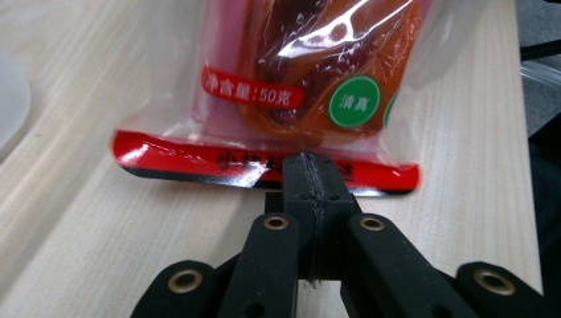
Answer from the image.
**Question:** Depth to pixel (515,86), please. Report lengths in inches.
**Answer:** 6.1 inches

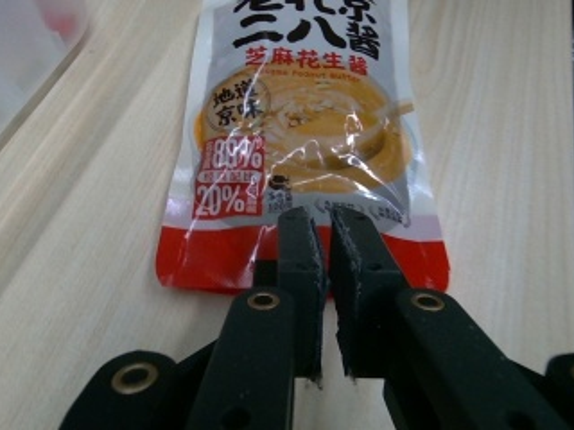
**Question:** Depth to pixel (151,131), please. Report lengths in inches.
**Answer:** 5.8 inches

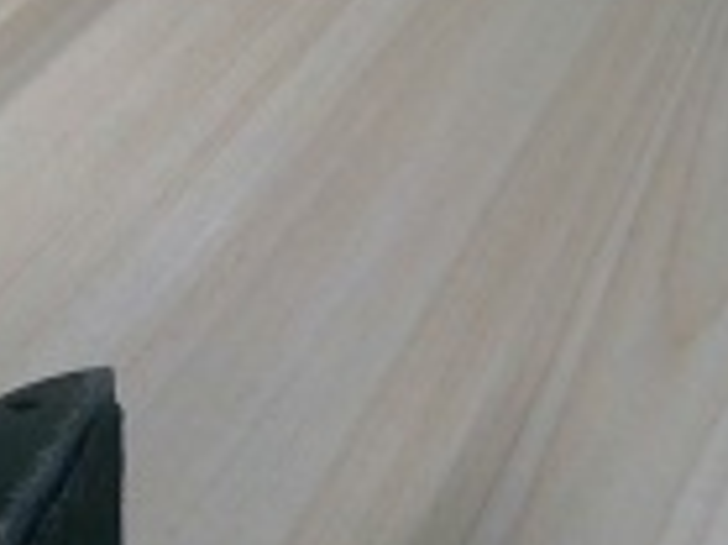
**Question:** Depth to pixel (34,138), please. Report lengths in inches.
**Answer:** 7.4 inches

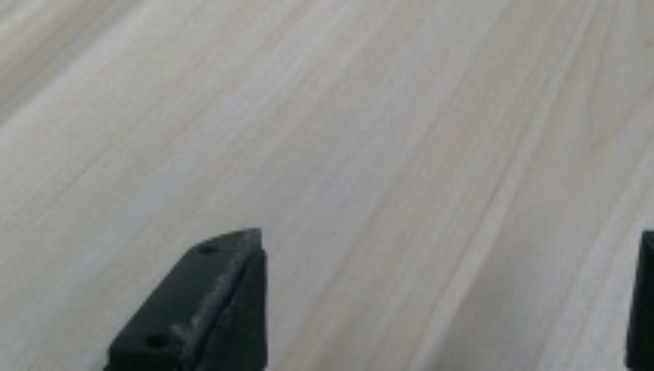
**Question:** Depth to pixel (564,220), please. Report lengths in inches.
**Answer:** 5.9 inches

